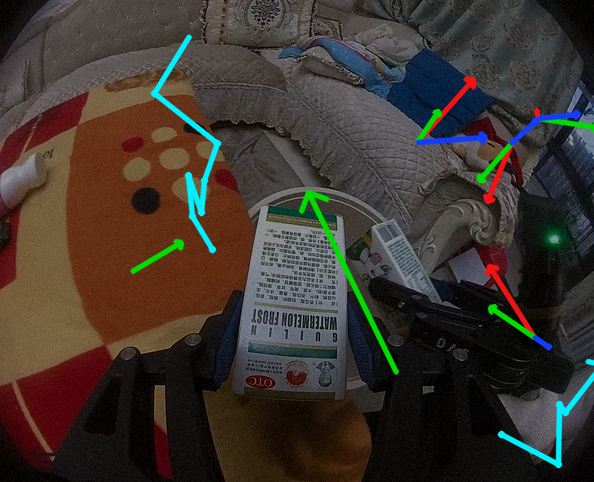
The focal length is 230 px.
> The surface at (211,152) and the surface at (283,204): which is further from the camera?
surface at (283,204)
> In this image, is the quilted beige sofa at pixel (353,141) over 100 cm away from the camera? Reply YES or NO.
NO
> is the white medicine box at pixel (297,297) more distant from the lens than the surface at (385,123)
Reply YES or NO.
NO
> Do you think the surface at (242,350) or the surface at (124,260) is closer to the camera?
surface at (242,350)
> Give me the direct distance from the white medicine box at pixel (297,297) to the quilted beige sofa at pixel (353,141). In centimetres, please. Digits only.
72.2
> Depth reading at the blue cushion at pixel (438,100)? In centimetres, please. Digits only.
69.9
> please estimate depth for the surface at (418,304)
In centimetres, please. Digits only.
12.5
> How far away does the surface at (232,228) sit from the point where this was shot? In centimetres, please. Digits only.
17.5
